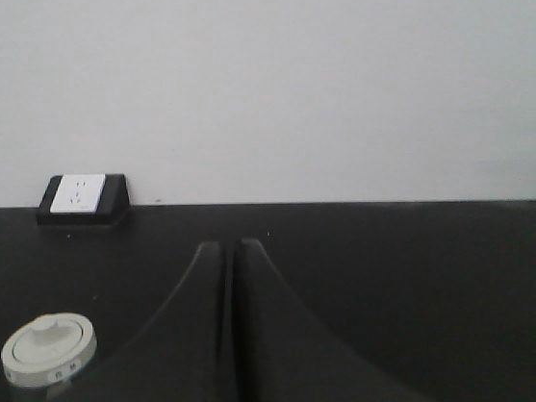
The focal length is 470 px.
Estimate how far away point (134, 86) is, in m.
0.86
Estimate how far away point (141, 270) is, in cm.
70.1
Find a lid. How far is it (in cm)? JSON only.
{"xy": [53, 345], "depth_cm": 43.0}
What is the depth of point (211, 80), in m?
0.84
